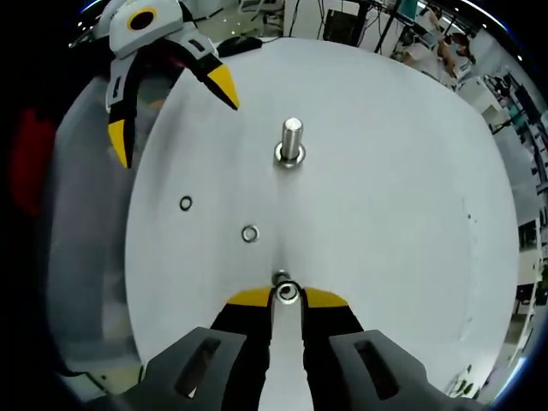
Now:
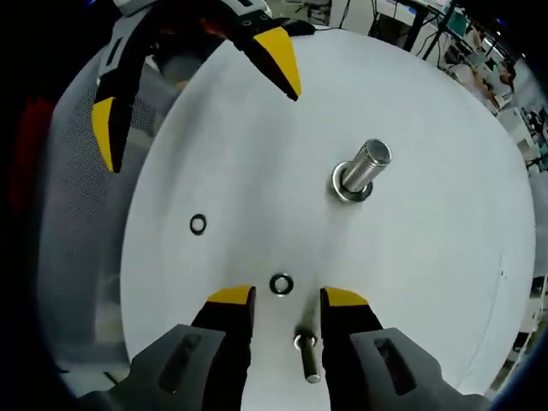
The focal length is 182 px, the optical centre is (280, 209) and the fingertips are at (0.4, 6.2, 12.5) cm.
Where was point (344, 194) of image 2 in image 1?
[286, 162]
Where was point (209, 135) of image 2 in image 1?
[187, 139]
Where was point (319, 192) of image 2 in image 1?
[269, 163]
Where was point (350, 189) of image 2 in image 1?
[289, 157]
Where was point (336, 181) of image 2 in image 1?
[278, 155]
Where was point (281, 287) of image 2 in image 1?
[249, 235]
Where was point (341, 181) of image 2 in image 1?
[281, 154]
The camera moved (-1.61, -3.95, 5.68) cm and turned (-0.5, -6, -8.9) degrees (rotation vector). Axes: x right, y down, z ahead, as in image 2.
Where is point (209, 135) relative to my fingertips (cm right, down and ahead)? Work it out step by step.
Same point in image 1: (187, 139)
Lens distortion: too large to triangulate
Depth by eye ≈ 17.5 cm
Right of the camera ≈ -7.7 cm
Down from the camera ≈ -8.0 cm
From the fingertips = (right, down, depth) − fingertips = (-7.7, -8.0, 17.5) − (0.4, 6.2, 12.5) = (-8.1, -14.2, 5.0) cm
If I closed now, would that point be between the fingertips? no
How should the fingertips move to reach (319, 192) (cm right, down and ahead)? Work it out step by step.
Same point in image 1: (269, 163)
Lens distortion: small
With the camera's turn undone = (269, 163) rotated by (0.5, 6, 8.9) degrees = (295, 162)
Parallax in y = 162 − 192 = -30 px
Pixels from centre = 162 − 209 = -47 px
Depth = (focal length × move down − pixels from centre × move ahead) / parallax = (182 × (-3.95) − (-47) × 5.68) / (-30) = (-718.9 − (-266.96)) / (-30) = -451.94 / (-30) = 15.1 cm
Right of the camera = (x − centre x) × depth / focal length = (319 − 280) × 15.1 / 182 = 3.2 cm
Down from the camera = (y − centre y) × depth / focal length = (192 − 209) × 15.1 / 182 = -1.4 cm
From the fingertips = (right, down, depth) − fingertips = (3.2, -1.4, 15.1) − (0.4, 6.2, 12.5) = (2.8, -7.6, 2.6) cm
If I closed now, would that point be between the fingertips? no
